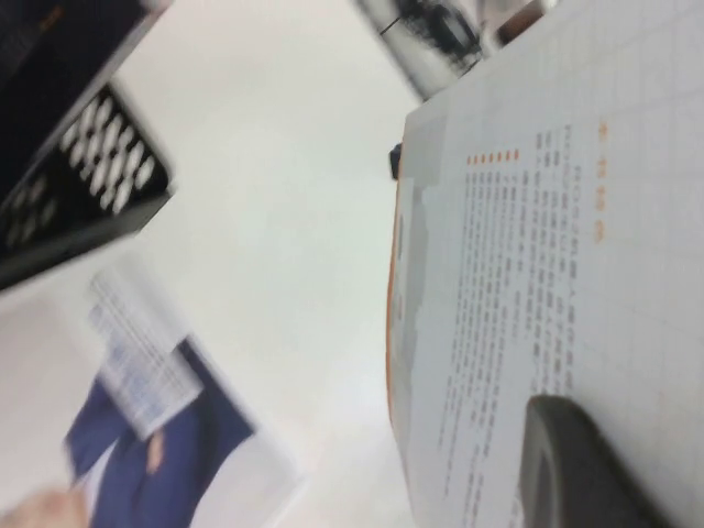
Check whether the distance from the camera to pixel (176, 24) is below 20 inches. no
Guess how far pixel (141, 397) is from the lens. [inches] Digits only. 17.4
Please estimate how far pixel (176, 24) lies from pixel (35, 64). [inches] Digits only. 18.1
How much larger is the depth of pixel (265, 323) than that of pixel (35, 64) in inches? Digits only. 11.0
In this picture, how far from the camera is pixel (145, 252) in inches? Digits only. 22.7
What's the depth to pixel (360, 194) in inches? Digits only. 32.6
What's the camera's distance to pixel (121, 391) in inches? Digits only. 17.2
